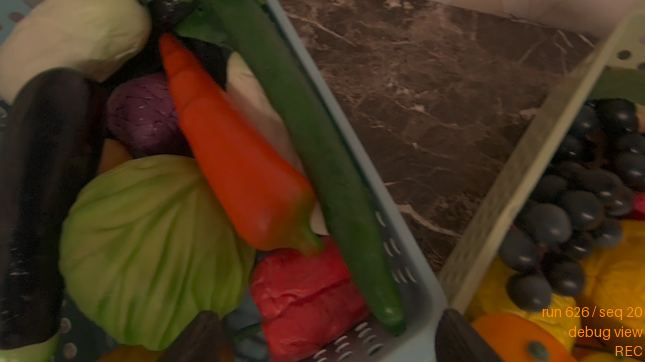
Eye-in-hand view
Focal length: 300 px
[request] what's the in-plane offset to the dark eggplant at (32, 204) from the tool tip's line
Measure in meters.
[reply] 0.143 m to the left; 0.001 m up
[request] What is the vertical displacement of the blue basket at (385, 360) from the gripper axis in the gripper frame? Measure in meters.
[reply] 0.043 m down
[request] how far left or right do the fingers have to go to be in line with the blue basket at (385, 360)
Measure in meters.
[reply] 0.026 m to the right
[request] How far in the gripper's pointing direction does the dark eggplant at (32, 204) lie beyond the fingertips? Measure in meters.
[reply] around 0.064 m
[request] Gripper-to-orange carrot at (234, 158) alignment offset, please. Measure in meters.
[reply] 0.045 m to the left; 0.018 m up
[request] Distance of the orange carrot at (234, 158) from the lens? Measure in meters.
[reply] around 0.153 m
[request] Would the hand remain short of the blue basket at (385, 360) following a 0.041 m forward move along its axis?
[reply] no
